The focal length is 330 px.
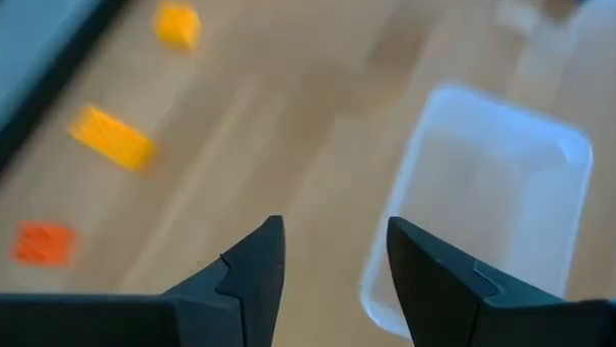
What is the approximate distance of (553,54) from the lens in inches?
13.58

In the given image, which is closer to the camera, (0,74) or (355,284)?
(355,284)

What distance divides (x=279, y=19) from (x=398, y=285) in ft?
1.036

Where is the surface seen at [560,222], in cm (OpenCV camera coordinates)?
(19.2, 3.7, 24.8)

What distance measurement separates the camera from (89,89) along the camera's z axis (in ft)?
1.024

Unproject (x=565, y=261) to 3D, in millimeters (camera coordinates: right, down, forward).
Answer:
(181, 62, 229)

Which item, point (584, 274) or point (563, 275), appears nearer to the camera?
point (563, 275)

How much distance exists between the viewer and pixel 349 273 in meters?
0.281

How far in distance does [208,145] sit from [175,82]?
74 mm

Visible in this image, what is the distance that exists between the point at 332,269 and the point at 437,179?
128 mm

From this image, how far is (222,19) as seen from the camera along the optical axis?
1.108 ft

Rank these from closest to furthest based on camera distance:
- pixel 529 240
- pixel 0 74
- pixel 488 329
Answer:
pixel 488 329
pixel 529 240
pixel 0 74

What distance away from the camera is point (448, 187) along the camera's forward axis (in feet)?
0.995

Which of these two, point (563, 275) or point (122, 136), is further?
point (122, 136)

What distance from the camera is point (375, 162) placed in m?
0.306

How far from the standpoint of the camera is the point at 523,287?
0.207 ft

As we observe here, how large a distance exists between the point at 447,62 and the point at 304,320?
28.3 cm

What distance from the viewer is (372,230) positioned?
0.954 feet

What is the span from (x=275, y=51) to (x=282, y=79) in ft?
0.106

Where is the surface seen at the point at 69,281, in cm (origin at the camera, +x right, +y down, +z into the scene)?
(-20.0, 9.1, 27.0)

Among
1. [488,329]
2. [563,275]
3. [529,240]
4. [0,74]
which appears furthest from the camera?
[0,74]

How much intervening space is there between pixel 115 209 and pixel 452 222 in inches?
11.82

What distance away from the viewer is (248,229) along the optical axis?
0.287m
